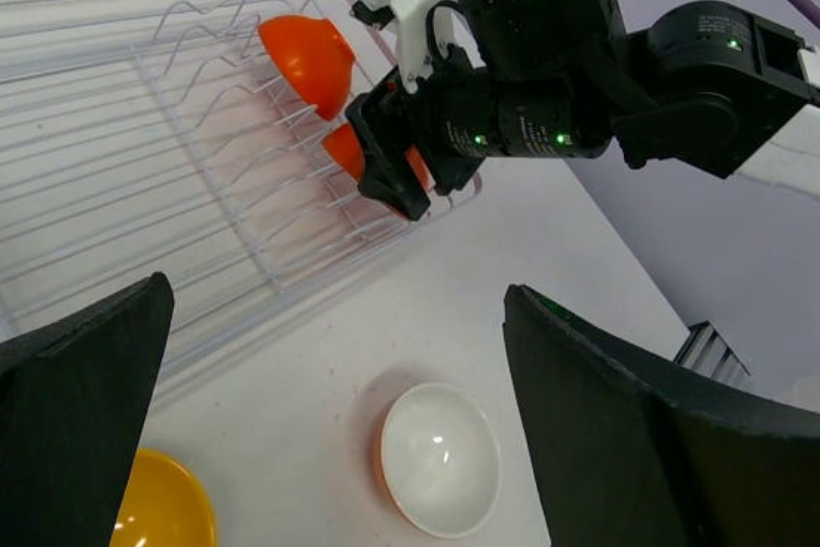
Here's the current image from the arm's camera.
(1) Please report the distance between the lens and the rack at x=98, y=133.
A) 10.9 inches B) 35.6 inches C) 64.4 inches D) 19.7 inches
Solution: D)
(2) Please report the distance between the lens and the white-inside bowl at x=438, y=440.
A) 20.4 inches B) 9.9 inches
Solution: A)
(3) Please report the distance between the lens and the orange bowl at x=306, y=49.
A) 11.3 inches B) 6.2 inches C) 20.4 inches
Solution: C)
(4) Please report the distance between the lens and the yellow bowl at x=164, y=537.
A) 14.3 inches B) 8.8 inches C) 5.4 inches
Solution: A)
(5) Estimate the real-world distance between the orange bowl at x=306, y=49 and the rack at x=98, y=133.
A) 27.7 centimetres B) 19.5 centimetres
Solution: B)
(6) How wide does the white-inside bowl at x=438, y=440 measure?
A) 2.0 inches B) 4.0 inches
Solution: B)
